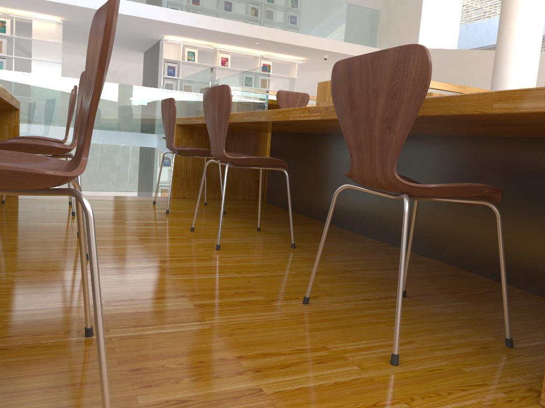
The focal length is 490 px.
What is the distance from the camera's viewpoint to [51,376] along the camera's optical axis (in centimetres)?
90

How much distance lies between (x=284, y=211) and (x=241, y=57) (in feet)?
26.4

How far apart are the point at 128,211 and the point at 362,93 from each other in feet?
6.65

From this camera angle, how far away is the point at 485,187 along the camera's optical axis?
44.3 inches

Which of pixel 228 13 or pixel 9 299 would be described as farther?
pixel 228 13

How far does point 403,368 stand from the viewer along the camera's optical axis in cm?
104

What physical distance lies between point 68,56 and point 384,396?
13159 millimetres

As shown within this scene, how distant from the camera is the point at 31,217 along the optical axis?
8.04ft

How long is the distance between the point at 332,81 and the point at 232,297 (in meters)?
0.68

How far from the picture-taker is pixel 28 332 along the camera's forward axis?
1.08 m

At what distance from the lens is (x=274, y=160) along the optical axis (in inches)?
83.9

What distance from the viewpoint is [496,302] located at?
1.59 metres

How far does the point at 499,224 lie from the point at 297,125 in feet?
4.05

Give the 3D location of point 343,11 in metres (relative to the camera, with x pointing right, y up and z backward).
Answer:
(1.37, 3.74, -9.39)

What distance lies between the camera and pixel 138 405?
0.82m

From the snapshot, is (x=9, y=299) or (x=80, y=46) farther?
(x=80, y=46)

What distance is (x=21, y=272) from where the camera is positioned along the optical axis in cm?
153

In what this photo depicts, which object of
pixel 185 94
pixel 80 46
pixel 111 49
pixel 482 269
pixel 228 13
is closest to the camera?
pixel 111 49

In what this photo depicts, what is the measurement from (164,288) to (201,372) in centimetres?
55

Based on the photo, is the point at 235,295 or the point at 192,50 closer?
the point at 235,295

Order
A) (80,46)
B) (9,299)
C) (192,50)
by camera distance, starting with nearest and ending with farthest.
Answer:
1. (9,299)
2. (192,50)
3. (80,46)

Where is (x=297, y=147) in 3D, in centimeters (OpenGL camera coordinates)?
(18, 40, -341)

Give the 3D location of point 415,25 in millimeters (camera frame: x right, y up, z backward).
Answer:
(2589, 3229, -8776)
